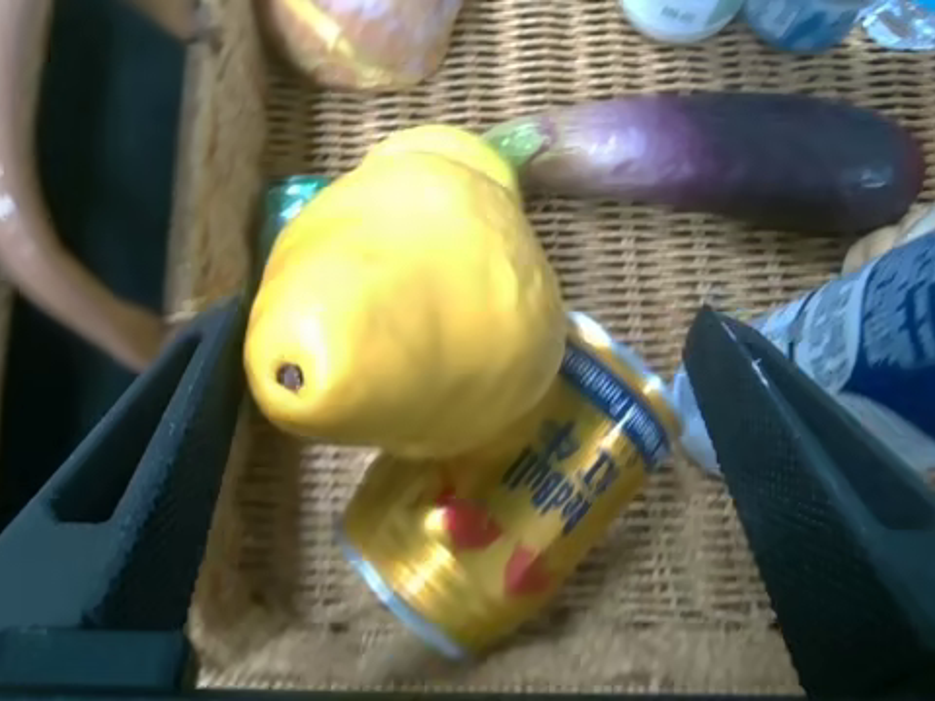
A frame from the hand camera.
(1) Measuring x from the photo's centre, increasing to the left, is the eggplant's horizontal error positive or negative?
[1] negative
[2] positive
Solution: 1
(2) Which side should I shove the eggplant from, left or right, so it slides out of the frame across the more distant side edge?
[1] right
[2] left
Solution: 1
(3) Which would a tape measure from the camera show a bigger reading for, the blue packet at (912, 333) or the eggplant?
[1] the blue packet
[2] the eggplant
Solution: 2
